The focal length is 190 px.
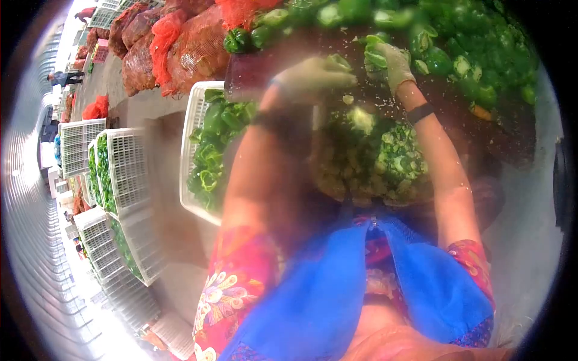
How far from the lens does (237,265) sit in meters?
0.21

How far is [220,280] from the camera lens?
18.8 cm

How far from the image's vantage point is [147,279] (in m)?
0.78

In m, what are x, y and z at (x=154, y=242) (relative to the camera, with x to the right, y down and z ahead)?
(-0.865, 0.381, 0.951)

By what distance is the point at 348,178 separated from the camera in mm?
563

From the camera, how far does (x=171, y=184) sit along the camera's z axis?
1.09 metres

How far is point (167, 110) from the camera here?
2.982 feet

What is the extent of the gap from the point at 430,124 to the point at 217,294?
40.8 cm

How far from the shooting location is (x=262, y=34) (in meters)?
0.35

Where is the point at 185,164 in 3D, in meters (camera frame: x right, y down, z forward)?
(-0.403, -0.080, 0.666)

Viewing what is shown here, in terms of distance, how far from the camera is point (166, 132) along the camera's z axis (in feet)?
3.14

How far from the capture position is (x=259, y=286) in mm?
189

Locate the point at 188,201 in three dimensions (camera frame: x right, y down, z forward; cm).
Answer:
(-42.1, 7.5, 71.7)
